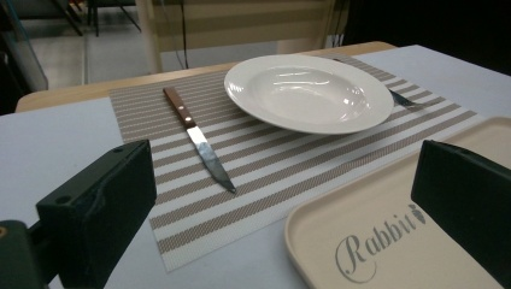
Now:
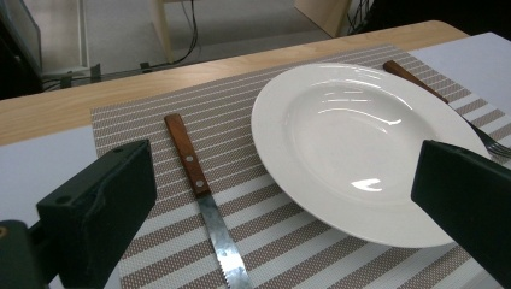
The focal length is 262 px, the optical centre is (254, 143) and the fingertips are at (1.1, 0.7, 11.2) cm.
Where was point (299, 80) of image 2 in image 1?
[258, 64]
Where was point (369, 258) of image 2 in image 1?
[314, 155]
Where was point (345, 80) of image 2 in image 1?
[294, 64]
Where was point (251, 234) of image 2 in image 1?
[227, 146]
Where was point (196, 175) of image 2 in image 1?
[185, 115]
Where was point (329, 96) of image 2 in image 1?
[283, 75]
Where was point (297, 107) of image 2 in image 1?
[259, 80]
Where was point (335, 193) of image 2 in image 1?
[289, 119]
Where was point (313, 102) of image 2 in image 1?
[271, 78]
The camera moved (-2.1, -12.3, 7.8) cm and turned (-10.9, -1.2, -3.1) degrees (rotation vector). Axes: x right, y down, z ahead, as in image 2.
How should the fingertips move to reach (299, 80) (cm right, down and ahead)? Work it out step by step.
In image 1: (258, 64)
Lens distortion: small
Corrected for the turn = (258, 64) rotated by (10.9, 1.2, 3.1) degrees = (270, 6)
Parallax in y = 6 - 80 = -74 px
Pixels from centre = 6 - 143 = -137 px
Depth = (focal length * move down - pixels from centre * move ahead) / parallax = (262 * (-12.3) - (-137) * 7.8) / (-74) = (-3222.6 - (-1068.6)) / (-74) = -2154 / (-74) = 29.1 cm
Right of the camera = (x - centre x) * depth / focal length = (299 - 254) * 29.1 / 262 = 5.0 cm
Down from the camera = (y - centre y) * depth / focal length = (80 - 143) * 29.1 / 262 = -7.0 cm
Offset = (right, down, depth) - fingertips = (5.0, -7.0, 29.1) - (1.1, 0.7, 11.2) = (3.9, -7.7, 17.9) cm
Between the fingers? no
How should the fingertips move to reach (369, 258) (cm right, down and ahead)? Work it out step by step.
In image 1: (314, 155)
Lens distortion: small
Corrected for the turn = (314, 155) rotated by (10.9, 1.2, 3.1) degrees = (321, 108)
Parallax in y = 108 - 258 = -150 px
Pixels from centre = 108 - 143 = -35 px
Depth = (focal length * move down - pixels from centre * move ahead) / parallax = (262 * (-12.3) - (-35) * 7.8) / (-150) = (-3222.6 - (-273)) / (-150) = -2949.6 / (-150) = 19.7 cm
Right of the camera: about 8.8 cm
Down from the camera: about 8.7 cm
Offset = (right, down, depth) - fingertips = (8.8, 8.7, 19.7) - (1.1, 0.7, 11.2) = (7.7, 8.0, 8.5) cm
Between the fingers? no
